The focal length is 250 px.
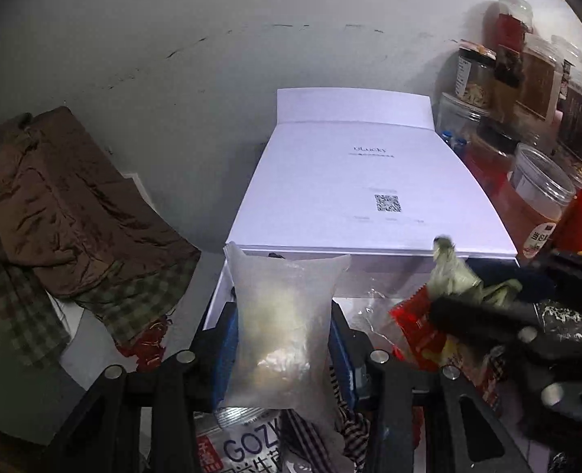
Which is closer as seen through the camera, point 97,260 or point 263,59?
point 263,59

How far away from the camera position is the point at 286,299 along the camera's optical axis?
0.108 meters

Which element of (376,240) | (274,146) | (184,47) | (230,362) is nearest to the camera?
(230,362)

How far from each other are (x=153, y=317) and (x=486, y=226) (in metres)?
0.596

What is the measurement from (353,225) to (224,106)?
36.1 cm

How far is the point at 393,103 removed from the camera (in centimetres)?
28.8

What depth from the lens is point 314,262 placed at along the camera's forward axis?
12.3 cm

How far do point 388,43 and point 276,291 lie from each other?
371 mm

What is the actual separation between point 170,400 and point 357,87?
0.412m

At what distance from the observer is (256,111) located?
0.393 m

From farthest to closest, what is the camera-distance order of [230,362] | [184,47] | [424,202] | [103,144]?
[103,144] → [184,47] → [424,202] → [230,362]

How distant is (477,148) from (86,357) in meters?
0.779

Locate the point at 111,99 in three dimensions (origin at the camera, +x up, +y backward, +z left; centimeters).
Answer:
(32.2, -39.7, 40.6)

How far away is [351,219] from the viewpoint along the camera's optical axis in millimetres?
169

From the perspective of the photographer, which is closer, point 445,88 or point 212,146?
point 445,88

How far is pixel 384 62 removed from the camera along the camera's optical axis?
284 millimetres

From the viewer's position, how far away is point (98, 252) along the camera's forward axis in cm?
43.8

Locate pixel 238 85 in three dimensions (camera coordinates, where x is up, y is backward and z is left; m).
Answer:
(0.257, -0.361, 0.086)

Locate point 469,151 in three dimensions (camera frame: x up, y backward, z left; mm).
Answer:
(107, -238, -223)

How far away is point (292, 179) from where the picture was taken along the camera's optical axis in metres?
0.209

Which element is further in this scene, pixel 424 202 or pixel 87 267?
pixel 87 267

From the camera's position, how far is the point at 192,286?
0.551 meters

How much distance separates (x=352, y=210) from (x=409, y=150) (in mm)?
131
